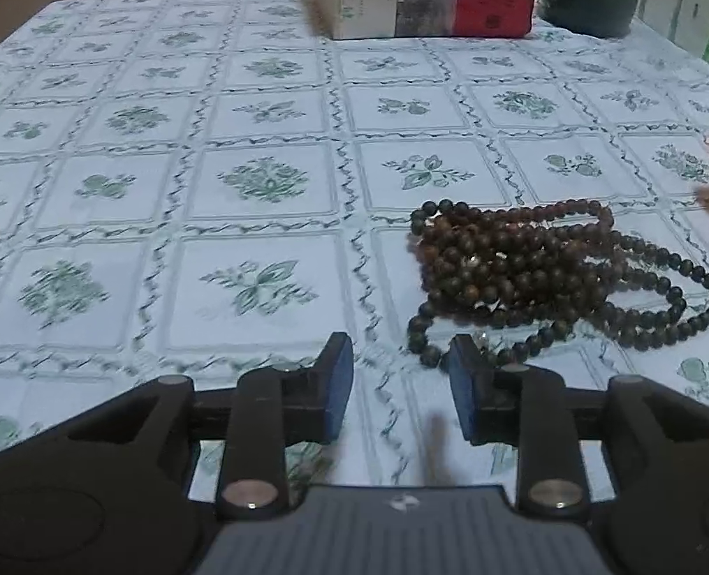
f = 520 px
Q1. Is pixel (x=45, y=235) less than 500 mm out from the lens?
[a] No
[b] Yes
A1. b

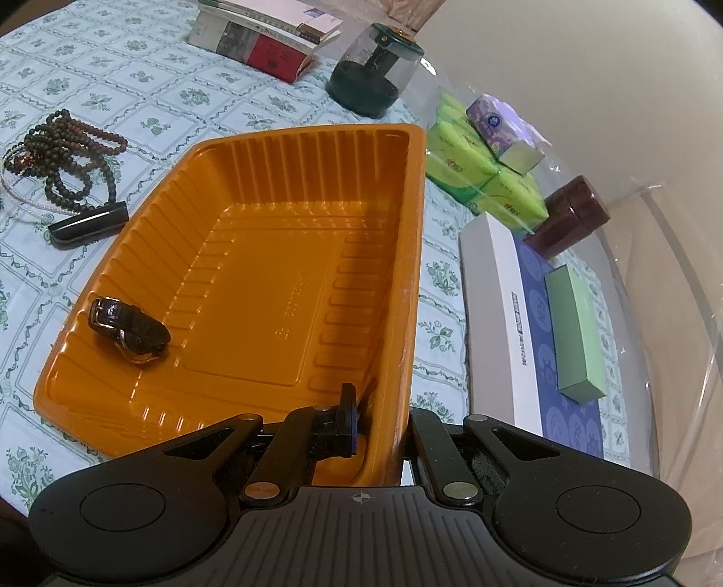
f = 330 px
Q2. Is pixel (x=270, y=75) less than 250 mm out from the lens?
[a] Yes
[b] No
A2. b

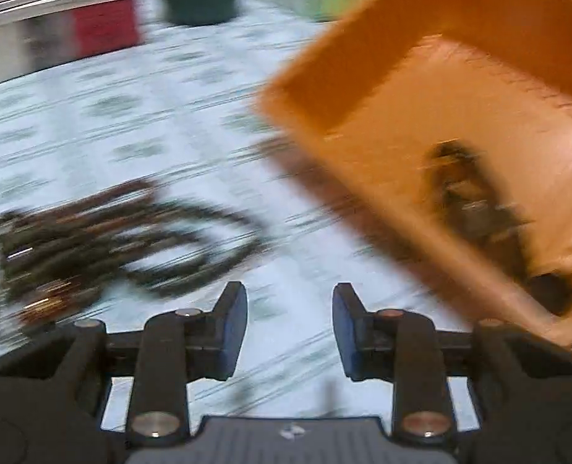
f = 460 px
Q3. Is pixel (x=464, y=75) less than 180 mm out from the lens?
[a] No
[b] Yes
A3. a

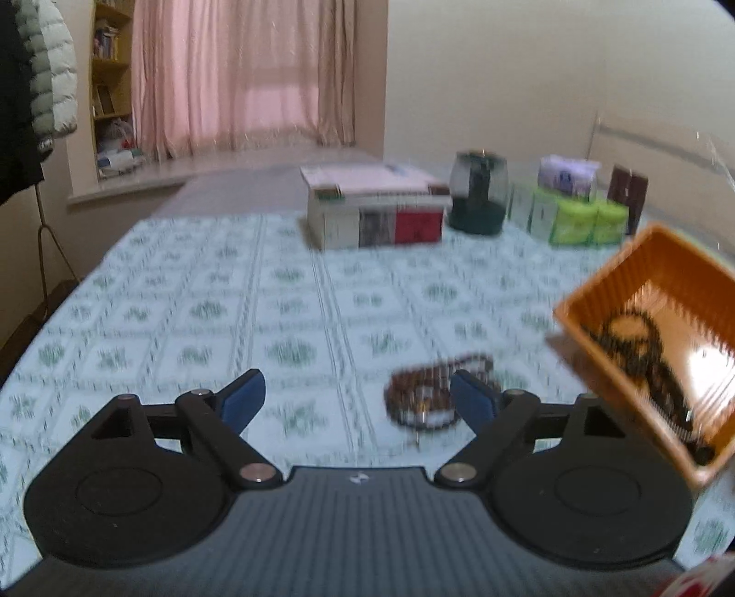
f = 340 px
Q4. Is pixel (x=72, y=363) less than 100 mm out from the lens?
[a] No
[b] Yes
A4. a

